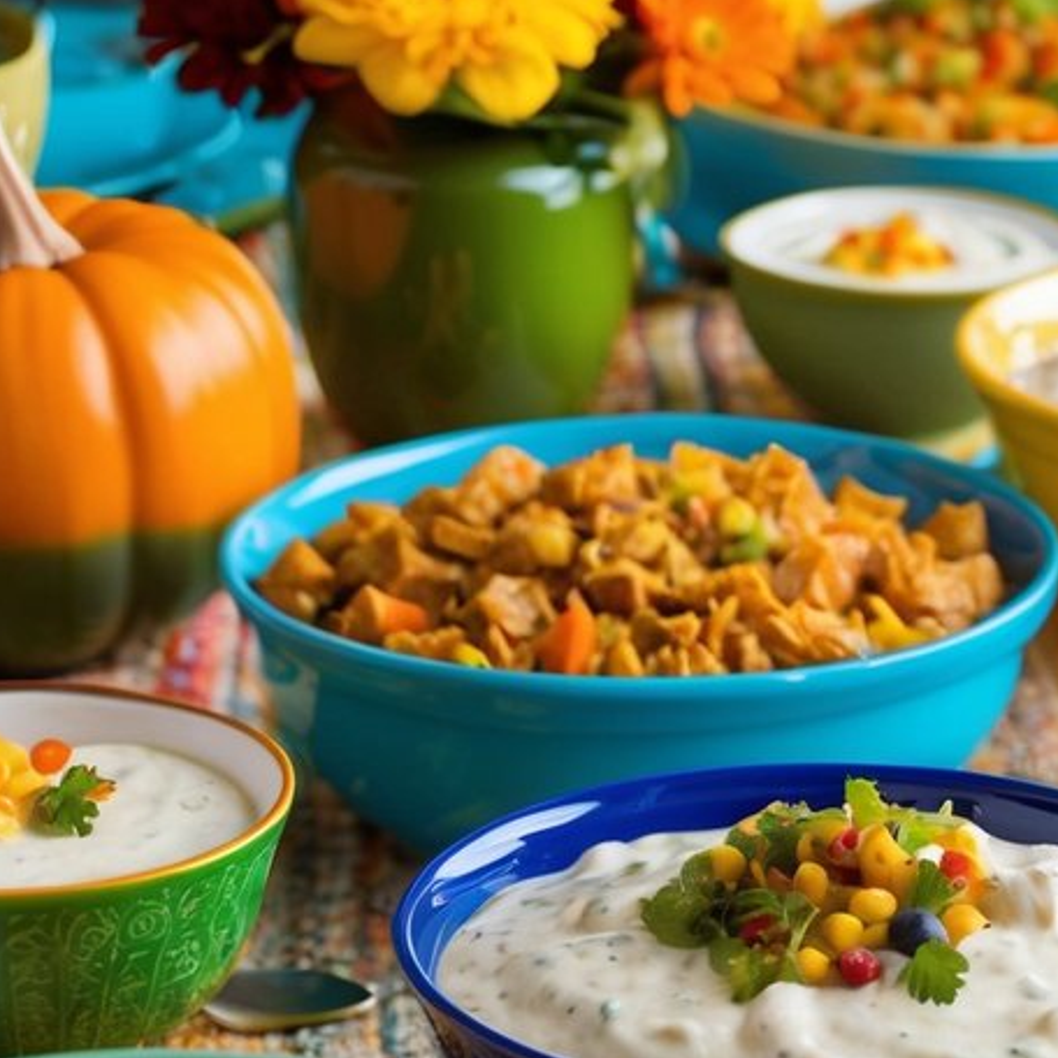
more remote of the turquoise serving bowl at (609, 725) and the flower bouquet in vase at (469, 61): the flower bouquet in vase
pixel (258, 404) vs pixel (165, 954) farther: pixel (258, 404)
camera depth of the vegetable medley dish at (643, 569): 1.61 m
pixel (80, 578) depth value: 1.69 m
